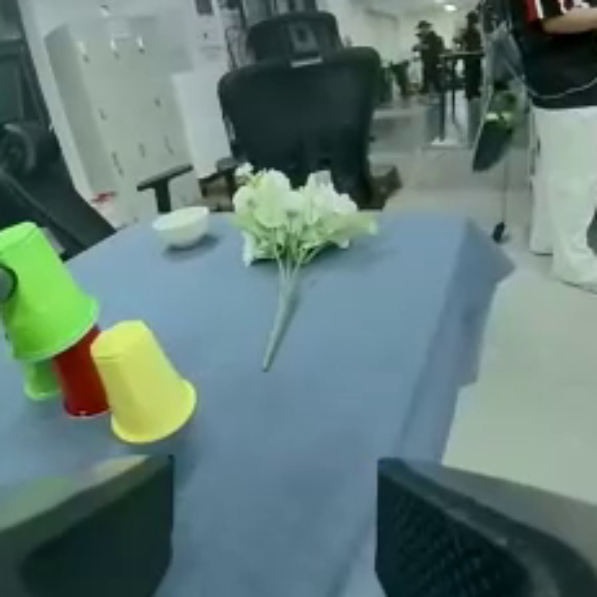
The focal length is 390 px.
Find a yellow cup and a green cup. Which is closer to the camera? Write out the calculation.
Yellow cup: pixel (151, 396), depth ≈ 28.2 cm
Green cup: pixel (47, 314), depth ≈ 23.3 cm
Depths: 23.3 < 28.2
Answer: green cup
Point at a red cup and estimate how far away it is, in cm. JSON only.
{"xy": [76, 370], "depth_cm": 31.3}
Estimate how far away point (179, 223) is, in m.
0.668
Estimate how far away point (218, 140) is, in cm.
381.6
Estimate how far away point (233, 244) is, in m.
0.621
